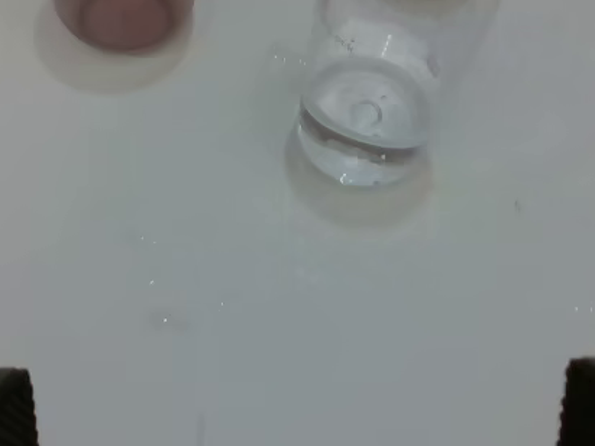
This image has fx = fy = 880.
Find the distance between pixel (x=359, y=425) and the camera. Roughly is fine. I'd estimate 11in.
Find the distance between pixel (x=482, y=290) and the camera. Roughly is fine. I'd estimate 12in.
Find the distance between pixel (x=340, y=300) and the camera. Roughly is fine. I'd estimate 12in.
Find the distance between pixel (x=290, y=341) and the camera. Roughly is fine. I'd estimate 12in.
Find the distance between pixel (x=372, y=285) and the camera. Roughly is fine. I'd estimate 12in.
